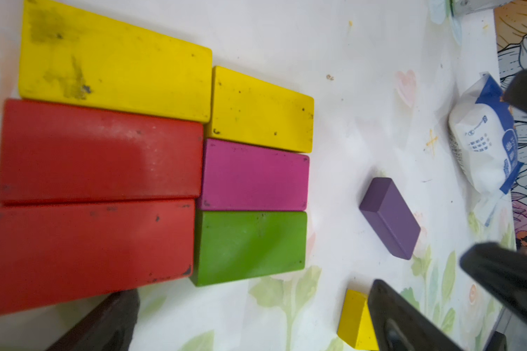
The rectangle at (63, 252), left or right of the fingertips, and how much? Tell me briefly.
Just about 6.1 centimeters left.
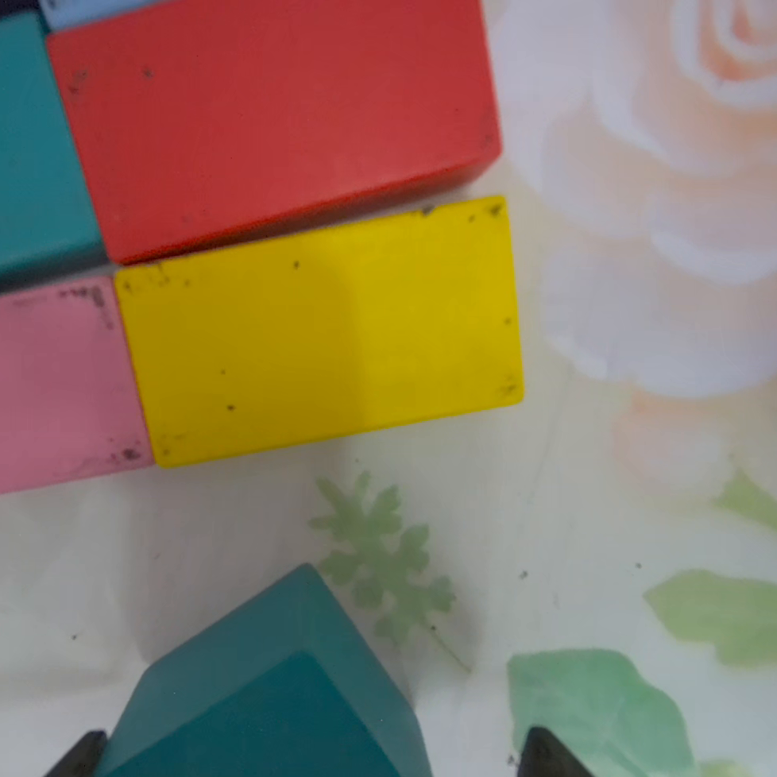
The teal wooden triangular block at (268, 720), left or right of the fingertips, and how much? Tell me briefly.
Just about 0.8 centimeters left.
